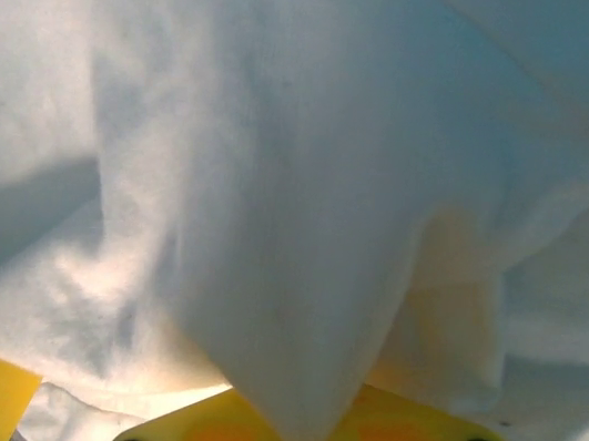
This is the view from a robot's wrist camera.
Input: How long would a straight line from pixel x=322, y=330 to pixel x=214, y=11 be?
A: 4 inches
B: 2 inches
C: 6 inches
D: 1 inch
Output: B
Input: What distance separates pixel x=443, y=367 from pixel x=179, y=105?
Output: 3 inches
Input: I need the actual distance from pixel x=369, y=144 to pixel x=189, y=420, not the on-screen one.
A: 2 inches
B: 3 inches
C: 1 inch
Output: A
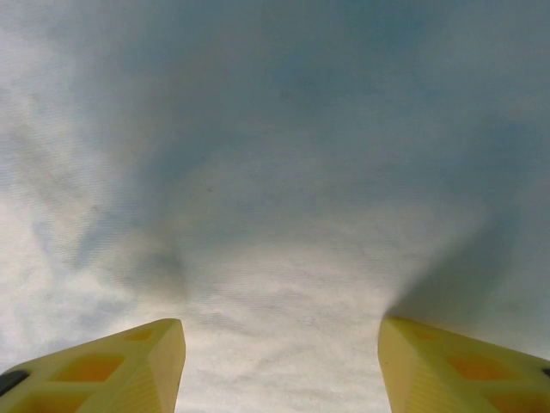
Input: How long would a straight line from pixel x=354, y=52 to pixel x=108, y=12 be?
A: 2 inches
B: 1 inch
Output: A
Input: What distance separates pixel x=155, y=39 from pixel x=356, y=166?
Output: 2 inches
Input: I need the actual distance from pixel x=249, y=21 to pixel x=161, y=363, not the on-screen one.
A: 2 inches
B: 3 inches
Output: B
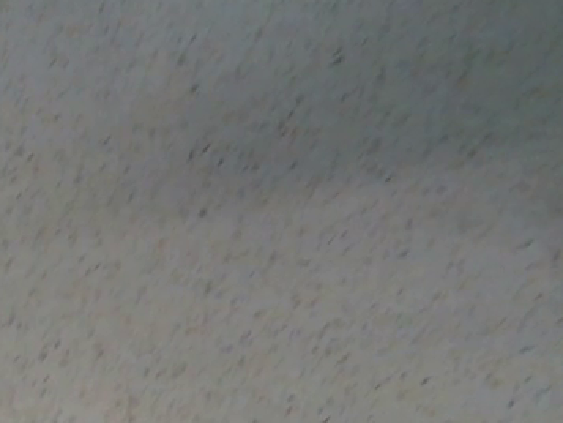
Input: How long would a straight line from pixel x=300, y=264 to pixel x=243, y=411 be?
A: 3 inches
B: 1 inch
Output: A
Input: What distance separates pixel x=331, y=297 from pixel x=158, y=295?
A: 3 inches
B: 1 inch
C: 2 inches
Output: A
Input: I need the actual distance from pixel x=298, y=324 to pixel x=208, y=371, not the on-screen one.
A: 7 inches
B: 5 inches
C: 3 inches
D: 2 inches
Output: D
